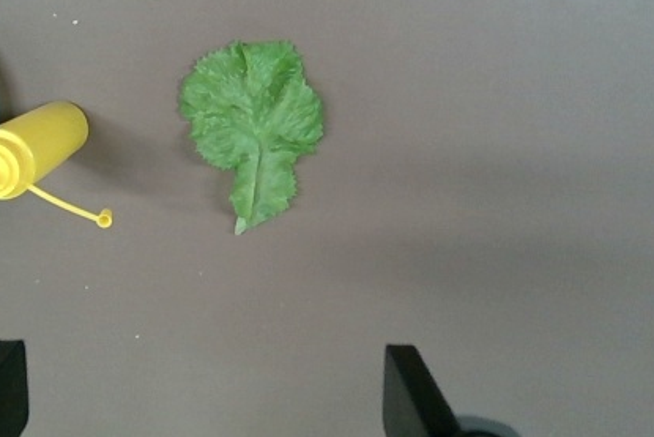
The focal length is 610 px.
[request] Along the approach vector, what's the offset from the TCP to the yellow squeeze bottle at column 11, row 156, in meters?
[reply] Still 0.23 meters.
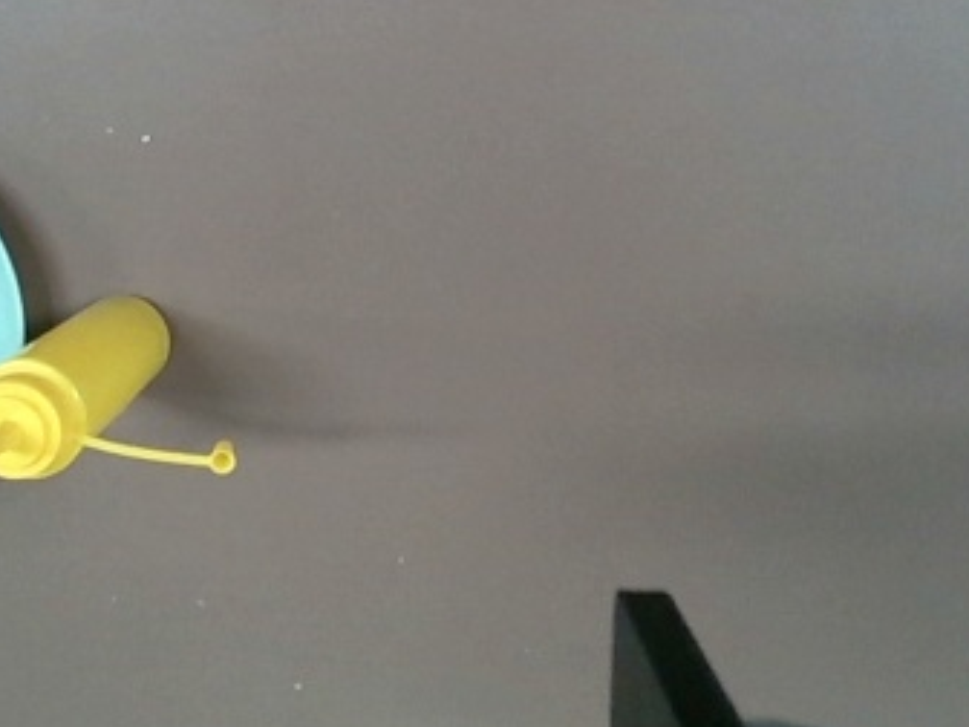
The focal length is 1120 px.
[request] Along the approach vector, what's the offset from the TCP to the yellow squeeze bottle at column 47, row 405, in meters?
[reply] Still 0.24 meters.
